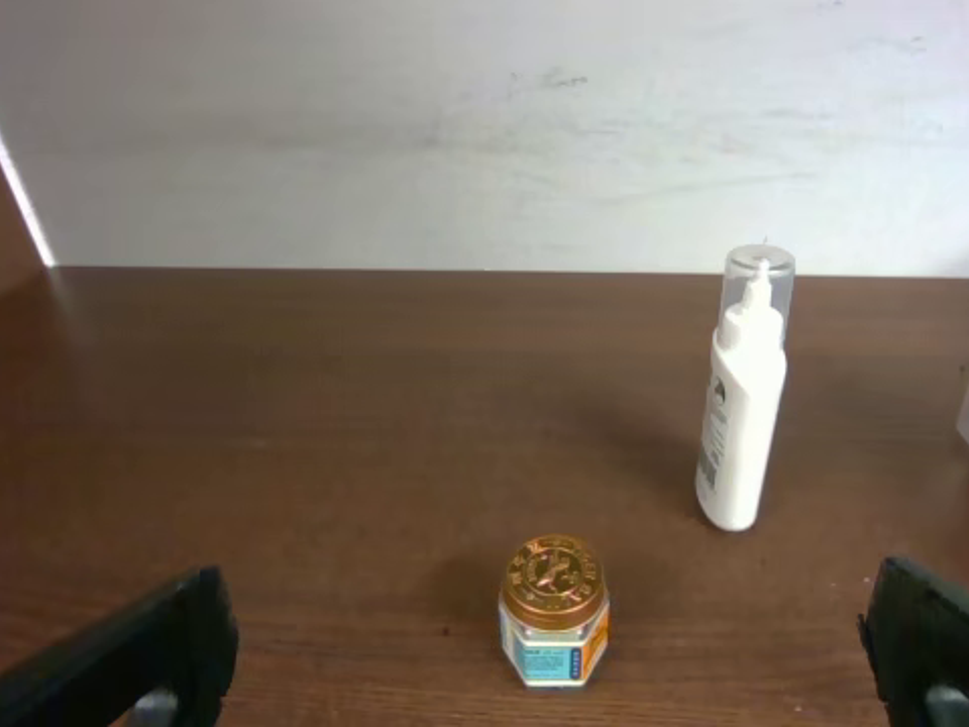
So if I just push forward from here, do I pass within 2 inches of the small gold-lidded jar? Nope.
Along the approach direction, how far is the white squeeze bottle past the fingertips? 7.7 inches.
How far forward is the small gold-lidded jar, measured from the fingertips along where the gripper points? 4.4 inches.
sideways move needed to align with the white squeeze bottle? 3.4 inches to the right.
